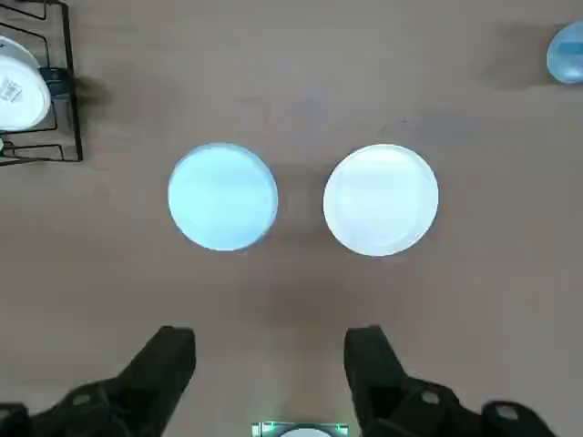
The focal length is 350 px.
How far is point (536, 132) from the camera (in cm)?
54.7
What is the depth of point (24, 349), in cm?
67.4
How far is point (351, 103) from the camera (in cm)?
53.8
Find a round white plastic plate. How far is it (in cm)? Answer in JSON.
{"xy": [381, 195], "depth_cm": 57.6}
